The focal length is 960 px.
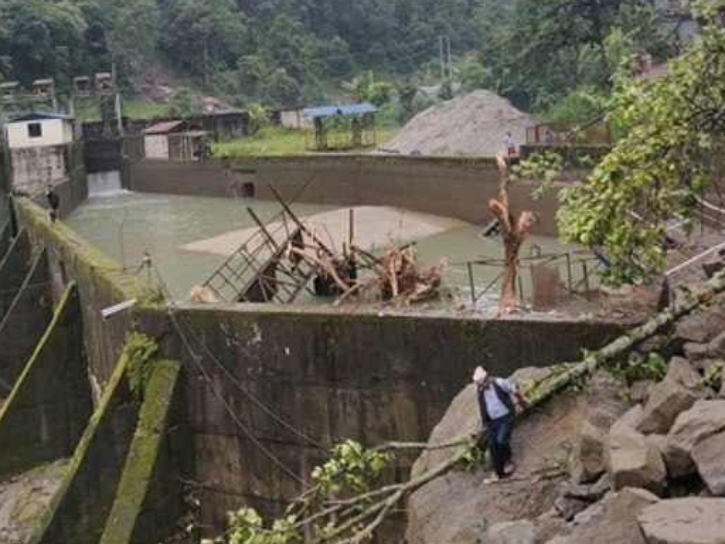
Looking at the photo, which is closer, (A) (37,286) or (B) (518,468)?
(B) (518,468)

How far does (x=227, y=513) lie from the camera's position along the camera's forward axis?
1128cm

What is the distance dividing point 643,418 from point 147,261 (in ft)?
28.2

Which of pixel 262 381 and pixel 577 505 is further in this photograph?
pixel 262 381

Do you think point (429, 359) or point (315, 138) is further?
point (315, 138)

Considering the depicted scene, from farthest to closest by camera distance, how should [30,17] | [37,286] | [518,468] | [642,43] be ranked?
1. [30,17]
2. [642,43]
3. [37,286]
4. [518,468]

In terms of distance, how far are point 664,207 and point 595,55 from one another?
103 feet

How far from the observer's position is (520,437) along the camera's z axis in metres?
7.69

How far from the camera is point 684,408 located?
20.2ft

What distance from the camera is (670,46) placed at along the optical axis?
1301 inches

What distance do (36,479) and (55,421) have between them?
3.38ft

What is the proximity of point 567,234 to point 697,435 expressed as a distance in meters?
3.33

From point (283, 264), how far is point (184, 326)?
5.95 metres

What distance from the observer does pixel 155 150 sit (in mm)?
42002

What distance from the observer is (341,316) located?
34.0 feet

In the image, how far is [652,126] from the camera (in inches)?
329

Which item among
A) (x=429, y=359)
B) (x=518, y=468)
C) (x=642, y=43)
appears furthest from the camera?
(x=642, y=43)

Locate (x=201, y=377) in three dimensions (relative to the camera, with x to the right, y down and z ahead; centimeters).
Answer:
(-188, 124, 1125)

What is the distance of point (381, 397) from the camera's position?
10204 mm

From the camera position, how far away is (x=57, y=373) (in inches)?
622

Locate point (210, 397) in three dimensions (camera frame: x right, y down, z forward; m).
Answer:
(-1.78, 1.47, 11.24)

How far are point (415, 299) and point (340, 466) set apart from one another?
17.0 feet

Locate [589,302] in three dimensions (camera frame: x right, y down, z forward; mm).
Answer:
(2799, 374, 11818)
